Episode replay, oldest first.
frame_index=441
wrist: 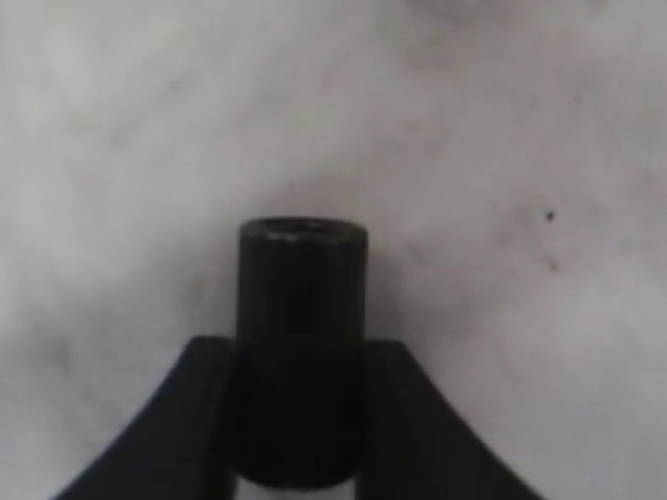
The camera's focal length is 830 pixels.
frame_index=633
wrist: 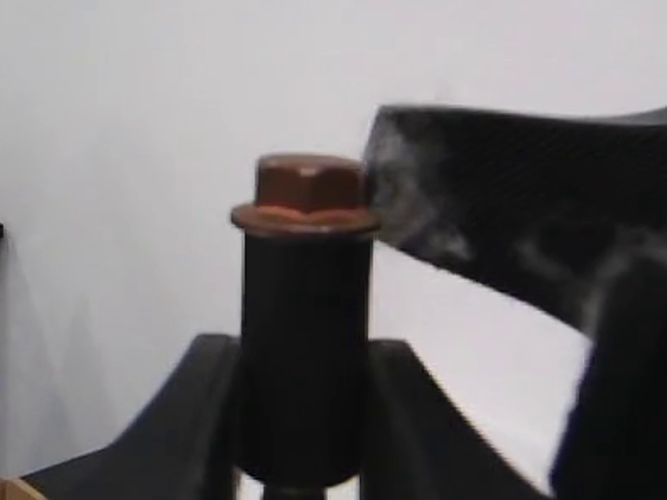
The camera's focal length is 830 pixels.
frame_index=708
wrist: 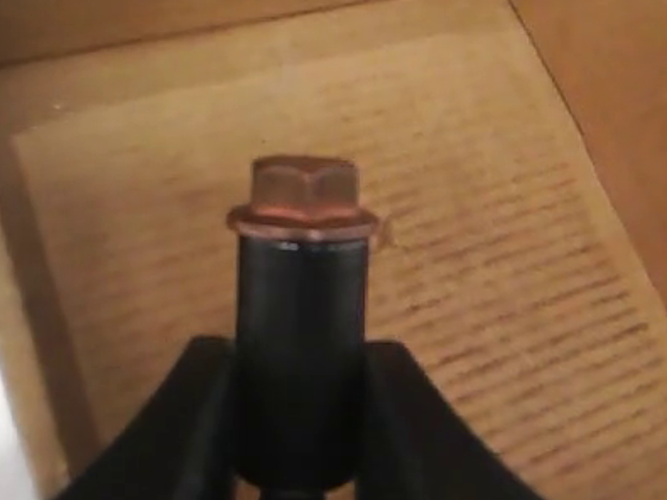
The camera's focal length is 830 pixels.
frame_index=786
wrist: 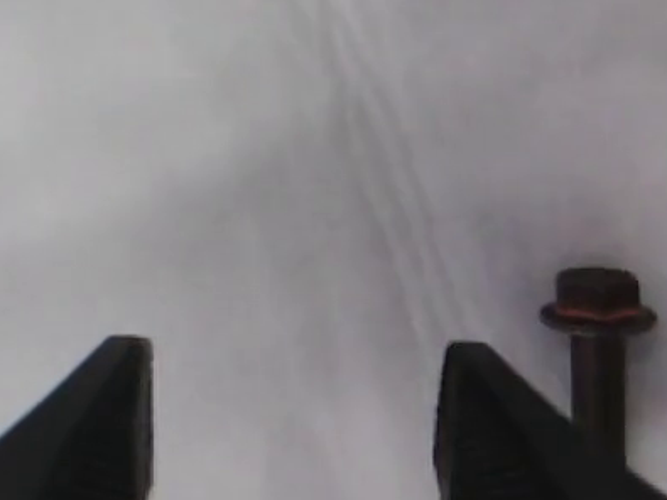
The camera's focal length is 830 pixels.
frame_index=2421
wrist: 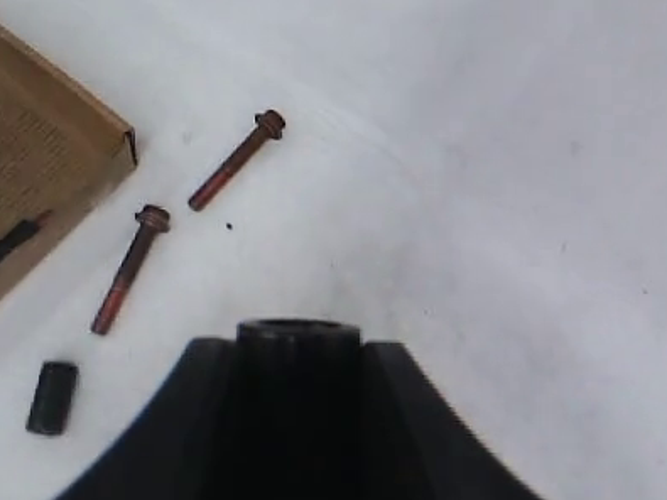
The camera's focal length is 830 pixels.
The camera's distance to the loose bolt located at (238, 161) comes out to 46.4 centimeters.
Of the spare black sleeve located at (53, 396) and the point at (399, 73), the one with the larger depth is the point at (399, 73).
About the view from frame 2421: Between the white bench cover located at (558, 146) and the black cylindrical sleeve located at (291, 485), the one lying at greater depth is the white bench cover.
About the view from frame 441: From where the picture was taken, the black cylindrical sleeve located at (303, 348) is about 10.9 centimeters away.
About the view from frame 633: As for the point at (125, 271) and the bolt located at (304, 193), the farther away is the point at (125, 271).
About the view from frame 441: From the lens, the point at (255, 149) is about 12.4 centimeters away.
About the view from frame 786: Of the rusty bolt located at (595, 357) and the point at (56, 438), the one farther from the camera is the rusty bolt located at (595, 357).
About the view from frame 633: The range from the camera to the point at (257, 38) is 101.0 centimeters.
